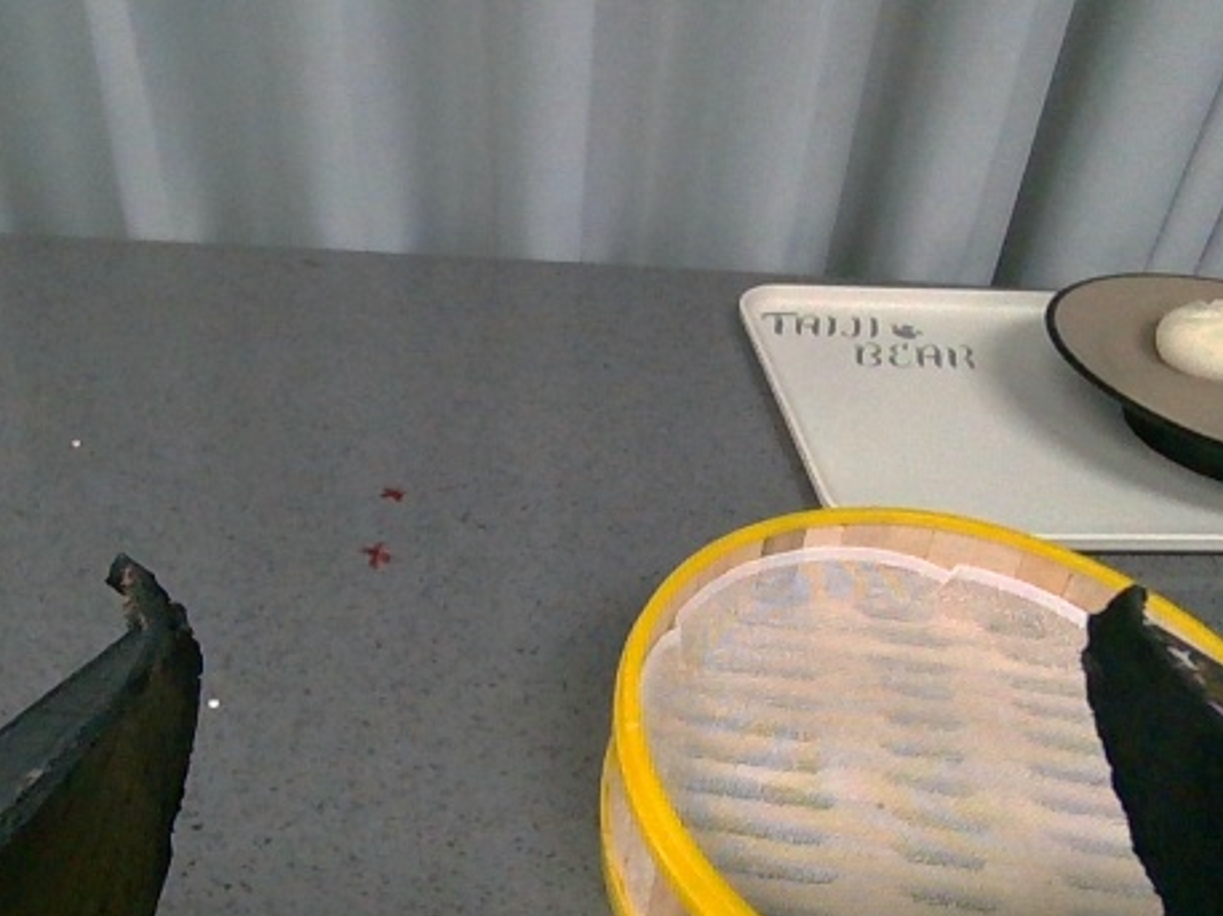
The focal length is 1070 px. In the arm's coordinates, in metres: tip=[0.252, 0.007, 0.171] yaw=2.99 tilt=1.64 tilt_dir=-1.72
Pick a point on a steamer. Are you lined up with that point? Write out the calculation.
Steamer: pixel (898, 797)
Spot straight below the gripper: below the picture
Gap right in the picture ≈ 0.118 m
Gap up in the picture ≈ 0.182 m
Picture right, in the arm's axes = (cos(yaw), sin(yaw)) = (cos(2.99), sin(2.99)) = (-0.989, 0.151)
Picture up, in the arm's axes = (-sin(yaw), cos(yaw)) = (-0.151, -0.989)
Move = gap right · picture right + gap up · picture up = 0.118 · (-0.989, 0.151) + 0.182 · (-0.151, -0.989) = (-0.144, -0.162) m
Goal = tip + move = (0.252, 0.007) + (-0.144, -0.162) = (0.108, -0.155) m
Length of the move = √((-0.144)² + (-0.162)²) = 0.217 m
Lined up (within 0.02 m)? 0.217 ≥ 0.02, so no
